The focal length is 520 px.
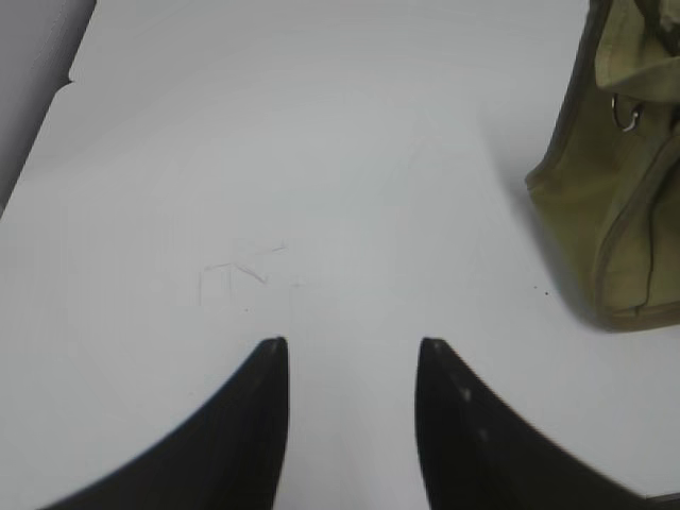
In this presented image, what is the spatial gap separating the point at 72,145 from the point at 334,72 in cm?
28.4

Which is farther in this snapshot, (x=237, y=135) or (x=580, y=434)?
(x=237, y=135)

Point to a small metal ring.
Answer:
[625, 114]

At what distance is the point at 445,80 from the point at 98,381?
43.5 cm

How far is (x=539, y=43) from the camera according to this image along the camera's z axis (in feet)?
1.95

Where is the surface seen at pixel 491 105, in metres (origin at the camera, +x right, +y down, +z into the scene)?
(0.148, -0.134, 0.522)

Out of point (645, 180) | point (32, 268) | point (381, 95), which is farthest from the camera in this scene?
point (381, 95)

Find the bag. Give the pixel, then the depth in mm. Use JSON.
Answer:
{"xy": [621, 203], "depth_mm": 301}

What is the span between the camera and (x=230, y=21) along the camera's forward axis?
0.69 m

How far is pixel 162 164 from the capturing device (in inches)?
19.67

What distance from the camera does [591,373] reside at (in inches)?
12.85

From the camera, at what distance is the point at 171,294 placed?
39.3 cm

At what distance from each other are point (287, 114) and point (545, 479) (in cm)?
50.6

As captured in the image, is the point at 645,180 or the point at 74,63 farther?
the point at 74,63

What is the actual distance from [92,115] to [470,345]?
1.521 feet

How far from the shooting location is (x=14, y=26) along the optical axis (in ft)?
1.89

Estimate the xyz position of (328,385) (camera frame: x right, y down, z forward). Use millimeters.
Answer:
(-9, 93, 335)

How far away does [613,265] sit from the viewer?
31.8cm

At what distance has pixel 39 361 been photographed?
1.190 ft
